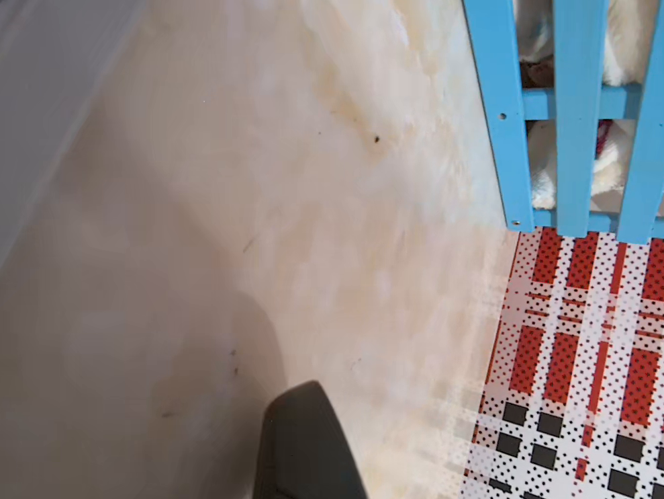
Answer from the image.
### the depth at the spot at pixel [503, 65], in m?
Roughly 0.258 m.

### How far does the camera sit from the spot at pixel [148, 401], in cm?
9.8 cm from the camera.

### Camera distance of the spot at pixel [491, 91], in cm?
Somewhere near 27.7 cm.

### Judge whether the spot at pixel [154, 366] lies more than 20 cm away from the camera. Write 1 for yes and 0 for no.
0

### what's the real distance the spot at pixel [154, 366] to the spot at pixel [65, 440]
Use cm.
Best guess: 2.2 cm.

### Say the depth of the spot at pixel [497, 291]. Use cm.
It's 44.6 cm away.

